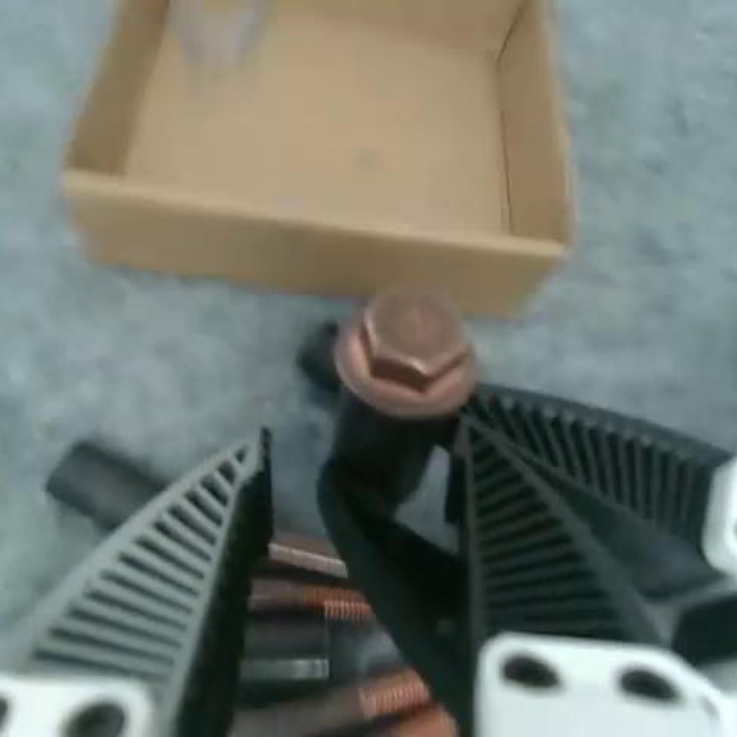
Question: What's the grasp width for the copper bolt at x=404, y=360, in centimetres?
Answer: 2.2 cm

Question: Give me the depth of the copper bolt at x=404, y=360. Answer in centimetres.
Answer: 10.6 cm

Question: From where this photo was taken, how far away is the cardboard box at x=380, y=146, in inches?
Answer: 10.0 in

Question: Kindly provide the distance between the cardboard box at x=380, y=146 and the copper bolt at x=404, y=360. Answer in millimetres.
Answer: 168 mm

